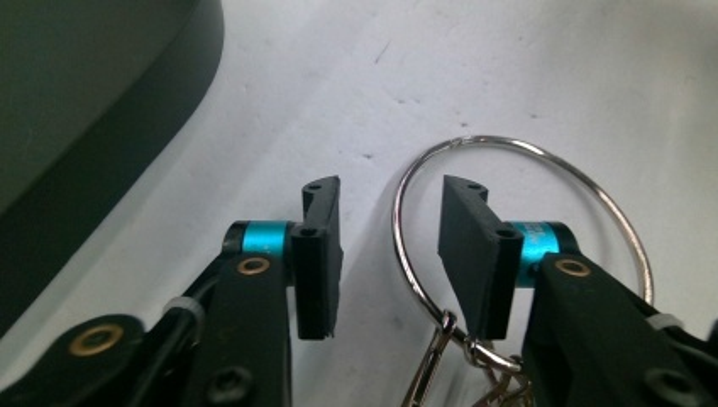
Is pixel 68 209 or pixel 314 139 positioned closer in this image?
pixel 68 209

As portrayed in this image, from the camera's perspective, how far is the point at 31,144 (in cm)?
11.1

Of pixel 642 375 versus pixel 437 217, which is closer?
pixel 642 375

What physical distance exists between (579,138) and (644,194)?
0.033 meters

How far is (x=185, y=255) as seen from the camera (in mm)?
108

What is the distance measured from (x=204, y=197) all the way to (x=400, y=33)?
0.345 ft

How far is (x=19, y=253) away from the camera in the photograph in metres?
0.083

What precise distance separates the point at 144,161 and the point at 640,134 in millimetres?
195

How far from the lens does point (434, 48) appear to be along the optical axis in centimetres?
15.6

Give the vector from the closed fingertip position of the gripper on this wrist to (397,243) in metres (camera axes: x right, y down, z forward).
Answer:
(0.003, 0.006, 0.007)

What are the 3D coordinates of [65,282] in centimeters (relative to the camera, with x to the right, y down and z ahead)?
(-8.0, 2.1, 9.9)

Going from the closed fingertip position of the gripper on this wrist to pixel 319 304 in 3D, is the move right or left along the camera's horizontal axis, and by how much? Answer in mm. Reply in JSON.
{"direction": "left", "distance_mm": 18}

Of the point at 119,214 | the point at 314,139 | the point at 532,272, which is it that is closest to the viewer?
the point at 532,272

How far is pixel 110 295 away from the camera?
3.94 inches

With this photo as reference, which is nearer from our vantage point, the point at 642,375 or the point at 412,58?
the point at 642,375

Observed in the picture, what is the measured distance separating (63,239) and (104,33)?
0.260 ft

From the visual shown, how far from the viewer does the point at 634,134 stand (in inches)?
6.25

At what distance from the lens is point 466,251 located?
8.5 centimetres

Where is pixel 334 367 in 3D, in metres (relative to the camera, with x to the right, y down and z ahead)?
(-0.007, 0.046, 0.104)

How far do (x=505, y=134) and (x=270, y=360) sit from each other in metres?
0.129

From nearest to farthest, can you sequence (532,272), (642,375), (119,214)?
(642,375), (532,272), (119,214)

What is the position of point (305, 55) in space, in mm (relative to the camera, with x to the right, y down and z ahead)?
(-21, -58, 143)

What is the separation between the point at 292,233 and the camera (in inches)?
2.94

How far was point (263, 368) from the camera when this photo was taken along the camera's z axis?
0.047 metres

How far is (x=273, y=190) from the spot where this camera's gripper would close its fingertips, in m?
0.040

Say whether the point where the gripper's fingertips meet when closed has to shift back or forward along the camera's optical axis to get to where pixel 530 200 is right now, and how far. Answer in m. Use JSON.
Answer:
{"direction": "forward", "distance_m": 0.023}
